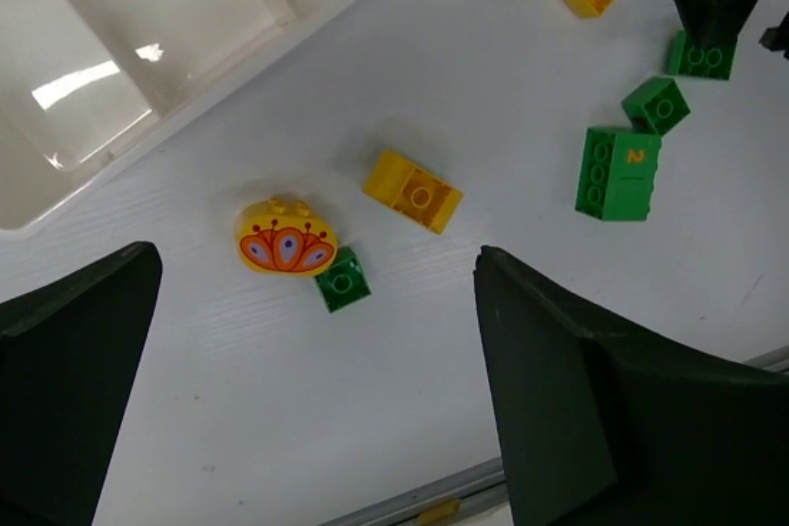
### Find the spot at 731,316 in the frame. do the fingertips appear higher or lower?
Higher

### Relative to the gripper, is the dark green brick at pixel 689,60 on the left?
No

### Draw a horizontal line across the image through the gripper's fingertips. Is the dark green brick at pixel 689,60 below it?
No

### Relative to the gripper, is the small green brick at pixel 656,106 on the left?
No

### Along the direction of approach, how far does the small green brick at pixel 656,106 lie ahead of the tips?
~22 centimetres

